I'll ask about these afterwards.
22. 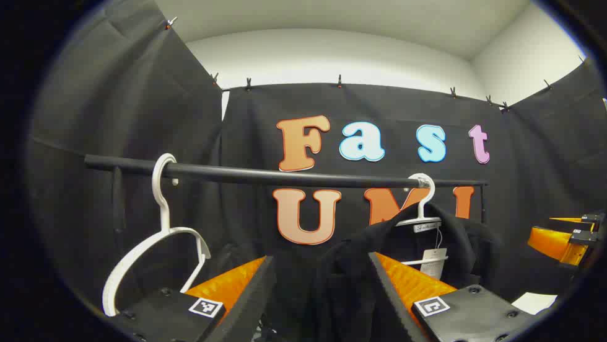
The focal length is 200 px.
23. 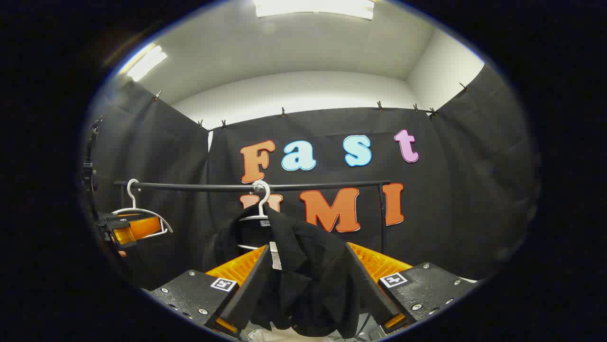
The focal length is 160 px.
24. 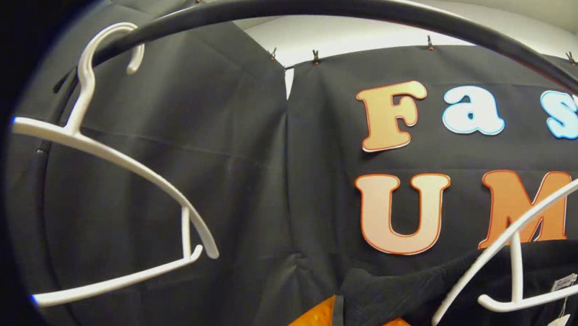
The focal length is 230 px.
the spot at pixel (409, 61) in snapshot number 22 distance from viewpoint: 1.833m
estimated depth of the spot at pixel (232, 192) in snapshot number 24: 0.735m
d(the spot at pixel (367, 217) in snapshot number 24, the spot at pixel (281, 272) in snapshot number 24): 0.409m
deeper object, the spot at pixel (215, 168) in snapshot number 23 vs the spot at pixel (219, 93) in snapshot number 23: the spot at pixel (219, 93) in snapshot number 23
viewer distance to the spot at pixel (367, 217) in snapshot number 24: 0.737m
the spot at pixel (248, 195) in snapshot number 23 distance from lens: 1.035m
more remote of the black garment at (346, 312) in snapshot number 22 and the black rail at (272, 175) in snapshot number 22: the black garment
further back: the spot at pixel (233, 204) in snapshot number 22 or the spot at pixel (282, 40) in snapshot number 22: the spot at pixel (282, 40) in snapshot number 22
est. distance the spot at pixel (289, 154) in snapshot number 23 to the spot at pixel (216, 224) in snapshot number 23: 0.861m
